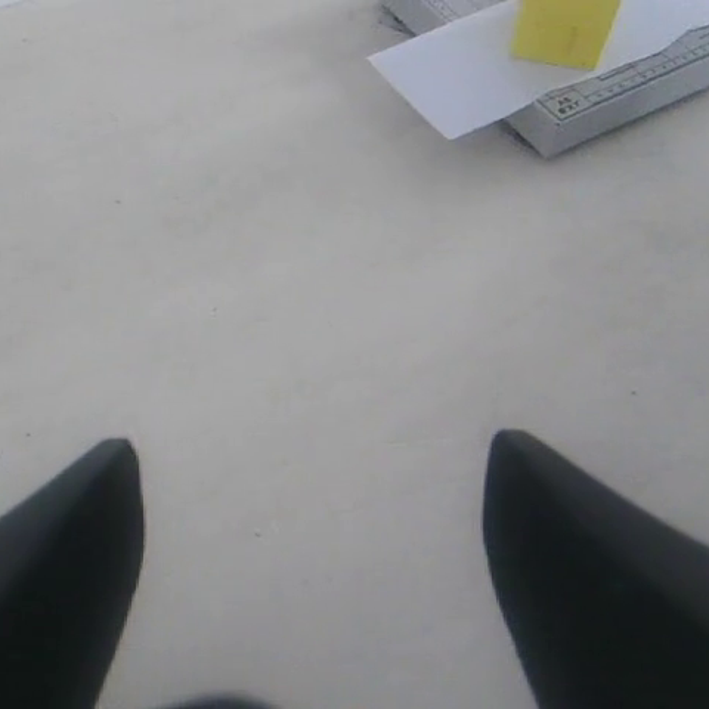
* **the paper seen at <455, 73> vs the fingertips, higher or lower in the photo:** higher
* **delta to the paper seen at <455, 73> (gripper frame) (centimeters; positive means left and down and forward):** [-11, -6, 43]
